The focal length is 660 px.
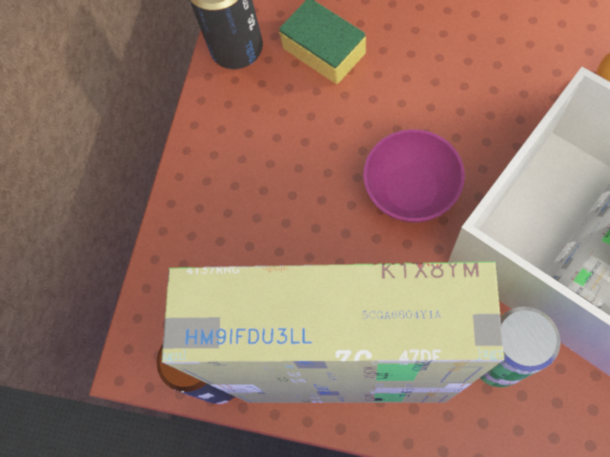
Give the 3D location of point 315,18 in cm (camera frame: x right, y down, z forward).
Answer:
(1.2, -24.3, 77.0)

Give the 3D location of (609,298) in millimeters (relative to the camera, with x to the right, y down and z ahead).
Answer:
(277, 64, 605)

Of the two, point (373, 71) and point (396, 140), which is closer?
point (396, 140)

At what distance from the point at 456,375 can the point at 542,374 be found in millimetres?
255

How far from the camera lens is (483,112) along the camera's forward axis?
2.476 feet

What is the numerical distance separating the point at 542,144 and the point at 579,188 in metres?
0.061

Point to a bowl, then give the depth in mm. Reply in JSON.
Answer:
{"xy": [414, 175], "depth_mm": 733}

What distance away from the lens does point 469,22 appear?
2.610 feet

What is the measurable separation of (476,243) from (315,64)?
0.309 metres

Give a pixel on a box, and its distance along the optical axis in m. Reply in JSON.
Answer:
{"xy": [335, 330], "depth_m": 0.385}

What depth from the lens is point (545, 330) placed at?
538 mm

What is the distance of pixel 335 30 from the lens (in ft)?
2.499

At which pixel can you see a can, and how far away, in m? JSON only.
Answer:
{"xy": [524, 347], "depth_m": 0.536}

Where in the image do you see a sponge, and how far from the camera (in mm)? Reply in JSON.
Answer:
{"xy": [323, 40], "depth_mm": 759}

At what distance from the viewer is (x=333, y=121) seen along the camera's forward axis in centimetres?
76.8

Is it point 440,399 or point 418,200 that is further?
point 418,200

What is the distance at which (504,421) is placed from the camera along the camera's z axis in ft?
2.115

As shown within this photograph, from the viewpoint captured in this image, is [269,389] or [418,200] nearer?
[269,389]

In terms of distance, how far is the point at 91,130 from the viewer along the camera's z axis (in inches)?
33.38

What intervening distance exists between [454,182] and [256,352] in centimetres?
39.2

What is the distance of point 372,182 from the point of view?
71.7 cm
